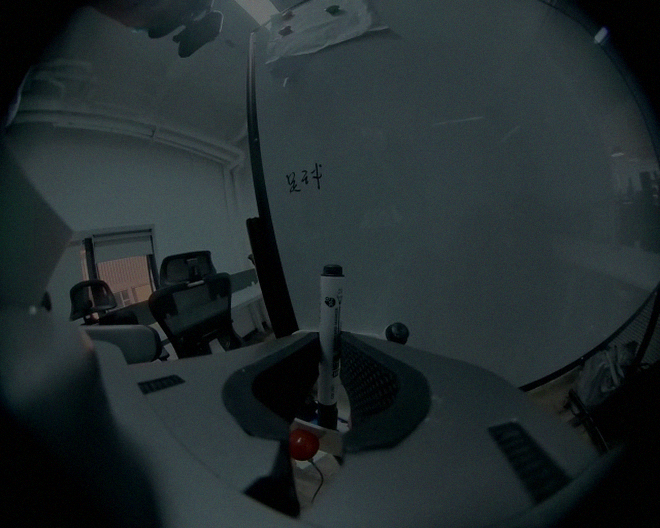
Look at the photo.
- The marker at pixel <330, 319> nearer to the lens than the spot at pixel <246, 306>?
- yes
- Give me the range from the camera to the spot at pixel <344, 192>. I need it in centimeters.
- 14.9 cm
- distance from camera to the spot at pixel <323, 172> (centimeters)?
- 15.4 cm
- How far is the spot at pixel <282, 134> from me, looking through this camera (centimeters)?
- 16.3 cm
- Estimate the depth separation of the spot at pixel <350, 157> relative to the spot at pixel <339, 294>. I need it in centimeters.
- 3.7 cm
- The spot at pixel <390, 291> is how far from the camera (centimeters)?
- 15.0 cm
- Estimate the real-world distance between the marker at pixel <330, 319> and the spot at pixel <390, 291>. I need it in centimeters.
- 7.7 cm
